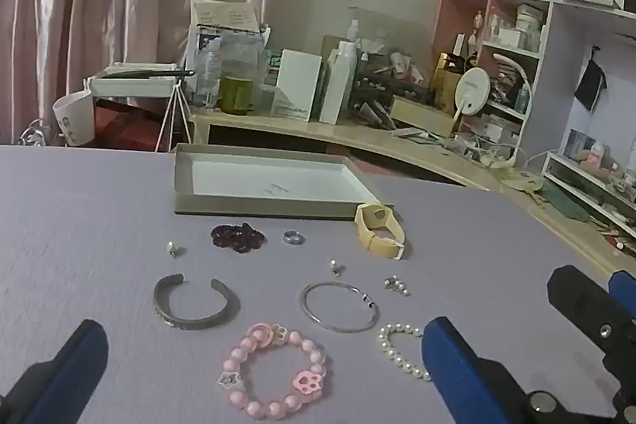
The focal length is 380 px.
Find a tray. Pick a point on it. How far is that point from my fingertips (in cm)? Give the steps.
Where the fingertips would meet: pixel (265, 318), depth ≈ 13.1 cm
Tray: pixel (231, 181), depth ≈ 56.5 cm
Forward = object depth - fingertip depth = 56.5 - 13.1 = 43.4 cm
Right of the fingertips ≈ -5.1 cm
Down from the fingertips ≈ -9.1 cm
Total distance = sqrt(forward^2 + right^2 + down^2) = sqrt(43.4^2 + (-5.1)^2 + (-9.1)^2) = 44.6 cm
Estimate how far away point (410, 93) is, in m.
1.254
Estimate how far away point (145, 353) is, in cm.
26.4
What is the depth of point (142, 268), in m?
0.353
